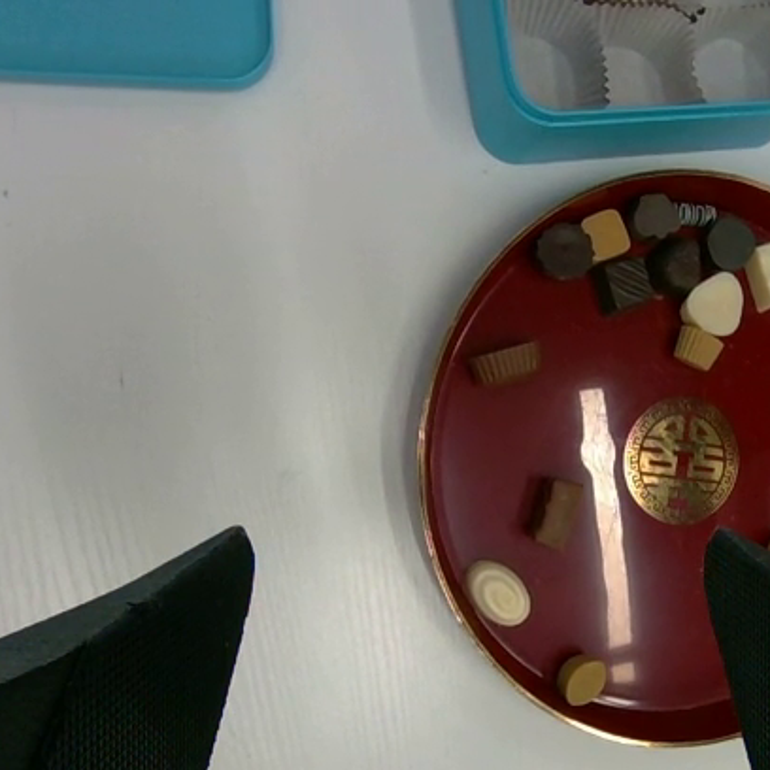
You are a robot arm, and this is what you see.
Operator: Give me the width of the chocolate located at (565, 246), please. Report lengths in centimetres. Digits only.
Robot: 2.8
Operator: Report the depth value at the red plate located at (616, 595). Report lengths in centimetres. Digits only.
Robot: 39.8
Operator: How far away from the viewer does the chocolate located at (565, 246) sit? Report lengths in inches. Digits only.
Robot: 14.4
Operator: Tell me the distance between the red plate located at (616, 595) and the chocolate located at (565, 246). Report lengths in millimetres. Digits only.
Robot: 184
